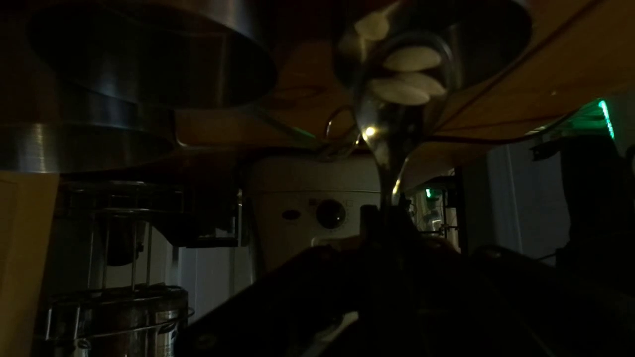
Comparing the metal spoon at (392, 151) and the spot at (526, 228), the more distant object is the spot at (526, 228).
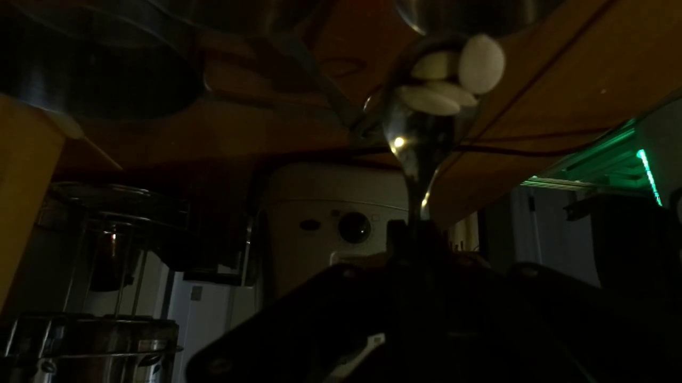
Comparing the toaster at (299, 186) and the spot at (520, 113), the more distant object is the toaster at (299, 186).
